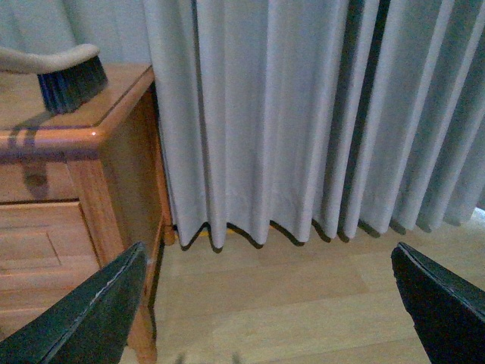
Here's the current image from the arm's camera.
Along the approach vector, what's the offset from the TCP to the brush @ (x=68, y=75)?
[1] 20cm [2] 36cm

2

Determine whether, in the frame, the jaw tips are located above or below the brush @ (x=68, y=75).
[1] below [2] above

1

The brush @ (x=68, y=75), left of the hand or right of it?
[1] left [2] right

1

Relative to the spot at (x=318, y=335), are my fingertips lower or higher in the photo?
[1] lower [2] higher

2

